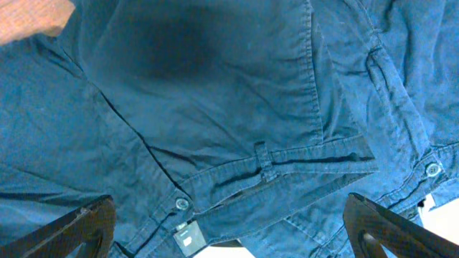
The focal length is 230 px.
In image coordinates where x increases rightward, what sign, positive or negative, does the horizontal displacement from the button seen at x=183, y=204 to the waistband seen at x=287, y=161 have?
Positive

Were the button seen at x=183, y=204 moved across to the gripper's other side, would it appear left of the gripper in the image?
No

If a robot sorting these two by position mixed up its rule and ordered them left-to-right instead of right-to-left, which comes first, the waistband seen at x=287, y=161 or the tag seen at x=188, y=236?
The tag

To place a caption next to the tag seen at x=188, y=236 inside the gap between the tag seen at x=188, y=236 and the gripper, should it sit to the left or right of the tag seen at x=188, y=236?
Right

